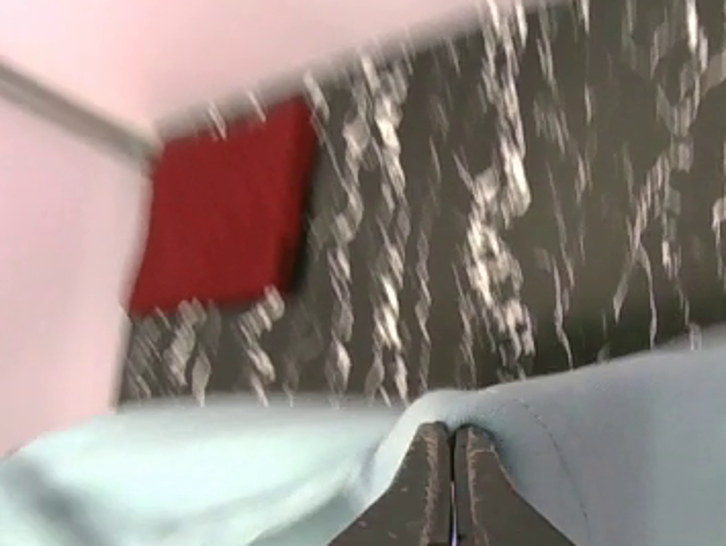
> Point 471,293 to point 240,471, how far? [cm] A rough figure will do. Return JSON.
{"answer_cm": 45}
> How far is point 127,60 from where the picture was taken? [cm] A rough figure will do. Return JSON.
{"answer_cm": 94}
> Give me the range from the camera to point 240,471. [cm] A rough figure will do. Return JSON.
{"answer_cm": 29}
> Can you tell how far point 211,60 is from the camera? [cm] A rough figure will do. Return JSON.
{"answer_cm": 92}
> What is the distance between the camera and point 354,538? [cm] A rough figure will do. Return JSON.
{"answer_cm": 9}
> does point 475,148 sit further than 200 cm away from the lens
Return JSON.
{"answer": false}
